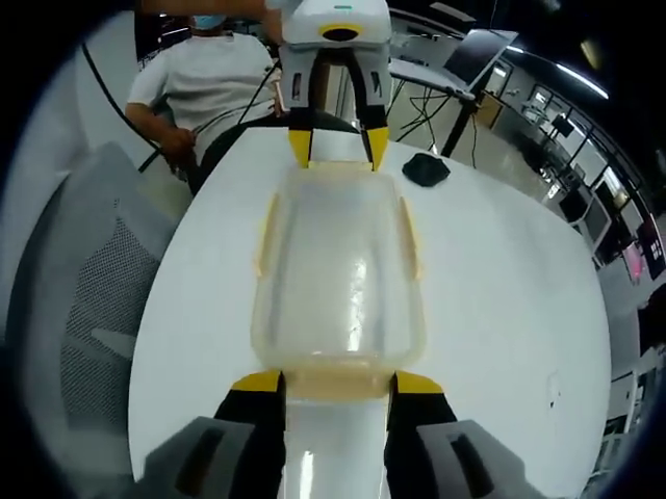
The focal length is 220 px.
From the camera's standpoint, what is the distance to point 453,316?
0.728 ft

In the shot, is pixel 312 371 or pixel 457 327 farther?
pixel 457 327

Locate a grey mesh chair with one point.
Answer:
(83,312)

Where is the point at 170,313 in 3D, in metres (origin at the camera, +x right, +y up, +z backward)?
(-0.179, -0.053, -0.187)

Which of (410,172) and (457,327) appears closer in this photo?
(457,327)

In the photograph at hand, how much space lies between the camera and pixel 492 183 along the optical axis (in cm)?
38.4

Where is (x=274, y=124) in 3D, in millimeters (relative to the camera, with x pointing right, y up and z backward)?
(-190, 447, -572)

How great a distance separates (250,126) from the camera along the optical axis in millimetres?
534

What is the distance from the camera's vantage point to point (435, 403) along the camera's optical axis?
0.222 ft

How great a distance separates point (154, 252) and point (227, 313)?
149 millimetres

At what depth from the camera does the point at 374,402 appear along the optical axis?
0.172 meters

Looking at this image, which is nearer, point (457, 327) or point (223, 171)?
point (457, 327)

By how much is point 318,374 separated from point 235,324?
122mm

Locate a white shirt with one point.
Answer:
(213, 83)

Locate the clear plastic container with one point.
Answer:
[338,270]

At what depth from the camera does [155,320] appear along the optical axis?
0.588ft

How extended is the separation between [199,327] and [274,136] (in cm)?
35.3

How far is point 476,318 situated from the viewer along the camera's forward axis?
0.731 ft

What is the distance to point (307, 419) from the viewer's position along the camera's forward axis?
0.160 meters

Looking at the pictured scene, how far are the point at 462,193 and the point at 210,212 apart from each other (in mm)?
412
